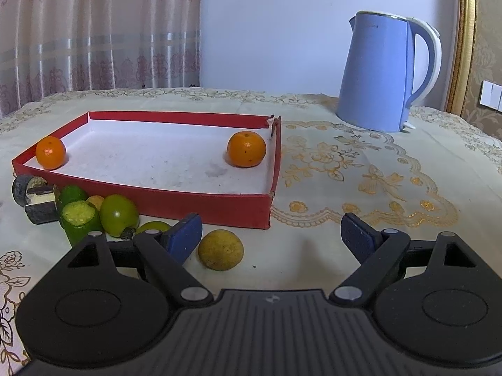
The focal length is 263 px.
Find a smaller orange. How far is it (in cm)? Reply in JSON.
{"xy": [50, 152], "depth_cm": 24.0}
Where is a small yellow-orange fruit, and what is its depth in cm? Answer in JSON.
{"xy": [96, 201], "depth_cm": 18.6}
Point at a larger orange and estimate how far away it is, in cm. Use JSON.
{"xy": [246, 149], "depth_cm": 29.1}
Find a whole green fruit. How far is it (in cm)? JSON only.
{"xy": [118, 214], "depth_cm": 17.4}
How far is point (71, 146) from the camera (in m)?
0.316
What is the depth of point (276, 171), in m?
0.242
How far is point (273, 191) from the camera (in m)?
0.207
